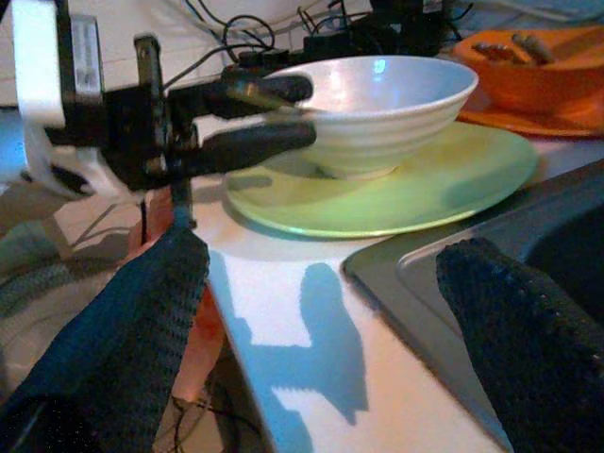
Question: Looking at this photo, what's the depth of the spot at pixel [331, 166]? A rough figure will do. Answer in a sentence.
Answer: Relative to the camera, the spot at pixel [331, 166] sits at a depth of 27 centimeters.

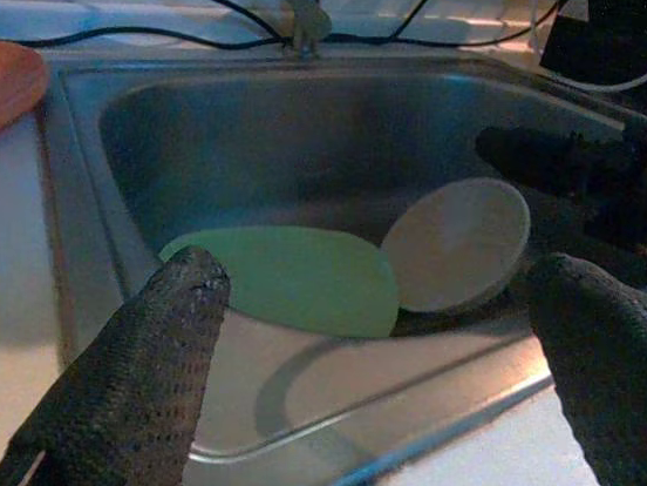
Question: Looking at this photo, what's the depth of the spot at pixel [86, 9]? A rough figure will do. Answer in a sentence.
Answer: Relative to the camera, the spot at pixel [86, 9] sits at a depth of 43 centimeters.

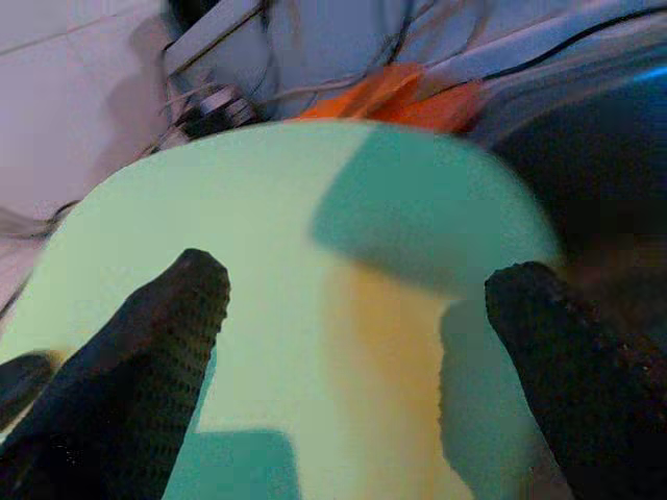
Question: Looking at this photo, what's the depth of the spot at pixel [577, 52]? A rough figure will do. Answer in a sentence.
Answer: Relative to the camera, the spot at pixel [577, 52] sits at a depth of 38 centimeters.

